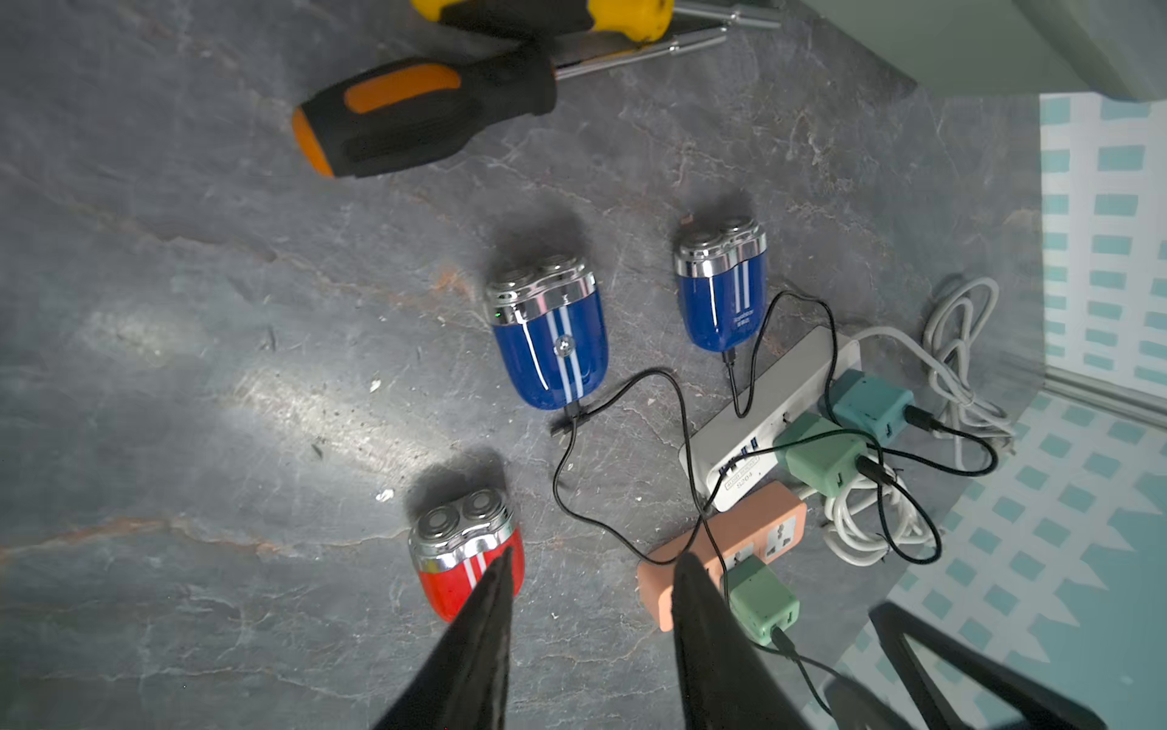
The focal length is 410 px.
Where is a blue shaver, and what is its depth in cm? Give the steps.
Pixel: (544, 300)
Edge pixels: (534, 266), (569, 403)
Size in the image = √((569 − 534)² + (403 − 266)²) = 141 px
True size ≈ 6.5 cm
Distance = focal length × true size / size in the image = 410 × 6.5 / 141 = 18.9 cm
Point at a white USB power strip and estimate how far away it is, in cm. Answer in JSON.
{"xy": [788, 389], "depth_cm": 30.1}
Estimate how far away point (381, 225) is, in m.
0.17
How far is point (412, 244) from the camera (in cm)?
18.2
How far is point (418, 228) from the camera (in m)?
0.18
